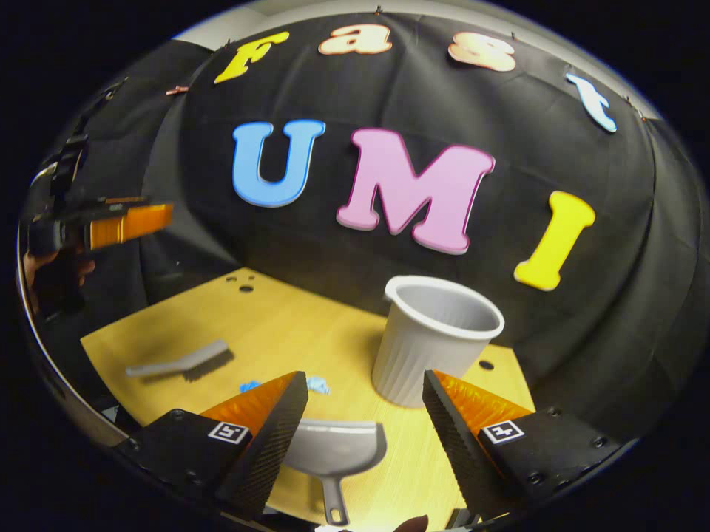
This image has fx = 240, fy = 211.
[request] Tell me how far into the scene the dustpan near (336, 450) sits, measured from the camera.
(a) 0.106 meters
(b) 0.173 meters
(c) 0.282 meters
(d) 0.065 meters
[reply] (c)
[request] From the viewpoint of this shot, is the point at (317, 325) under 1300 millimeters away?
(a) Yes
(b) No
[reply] (a)
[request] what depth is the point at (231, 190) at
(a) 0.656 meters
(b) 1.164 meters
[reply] (a)
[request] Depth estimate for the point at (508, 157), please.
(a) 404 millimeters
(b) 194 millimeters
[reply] (a)
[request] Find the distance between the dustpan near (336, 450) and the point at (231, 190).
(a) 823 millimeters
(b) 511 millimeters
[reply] (a)
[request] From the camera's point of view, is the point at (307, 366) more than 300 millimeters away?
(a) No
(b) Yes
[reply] (b)
